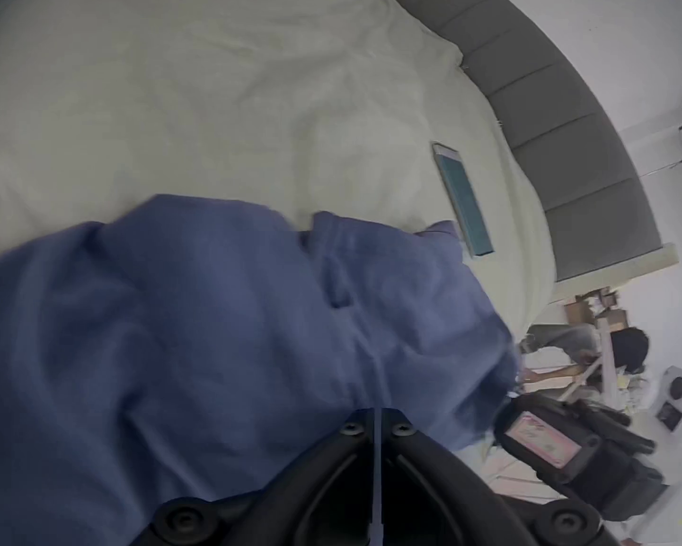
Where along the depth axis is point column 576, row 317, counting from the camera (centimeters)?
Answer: 316.5 centimeters
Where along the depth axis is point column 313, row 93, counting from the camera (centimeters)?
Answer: 19.9 centimeters
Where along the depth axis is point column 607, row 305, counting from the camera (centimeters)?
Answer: 316.0 centimeters
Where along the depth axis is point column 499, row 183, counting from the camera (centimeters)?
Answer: 43.5 centimeters
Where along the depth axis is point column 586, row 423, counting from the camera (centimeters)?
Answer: 8.4 centimeters
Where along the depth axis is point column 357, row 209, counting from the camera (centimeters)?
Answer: 19.9 centimeters
